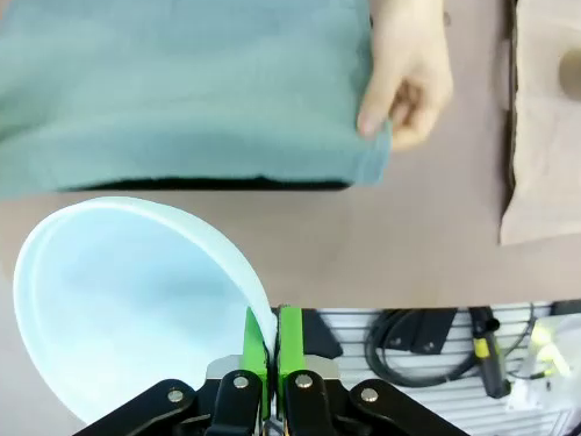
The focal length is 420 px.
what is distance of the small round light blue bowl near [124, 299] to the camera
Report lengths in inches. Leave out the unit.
6.4
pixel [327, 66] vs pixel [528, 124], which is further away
pixel [528, 124]
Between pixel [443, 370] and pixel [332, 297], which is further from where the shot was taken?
pixel [443, 370]
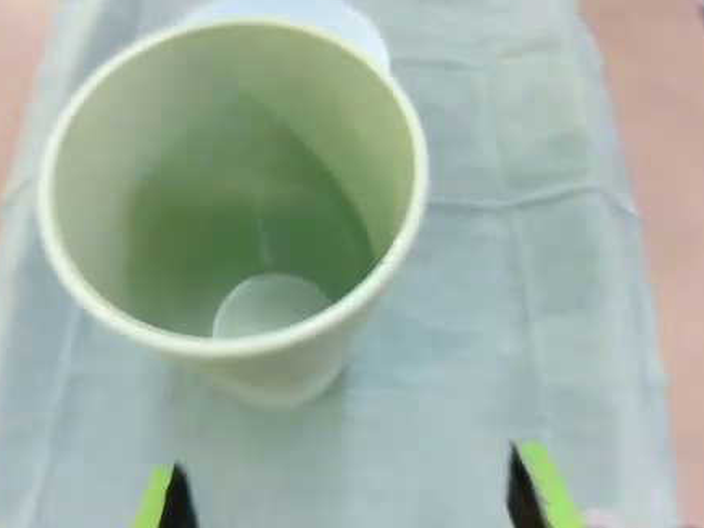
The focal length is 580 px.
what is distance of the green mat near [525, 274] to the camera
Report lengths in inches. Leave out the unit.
11.4
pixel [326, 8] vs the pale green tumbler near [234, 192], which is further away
pixel [326, 8]
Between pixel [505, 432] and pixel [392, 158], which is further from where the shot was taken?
pixel [505, 432]
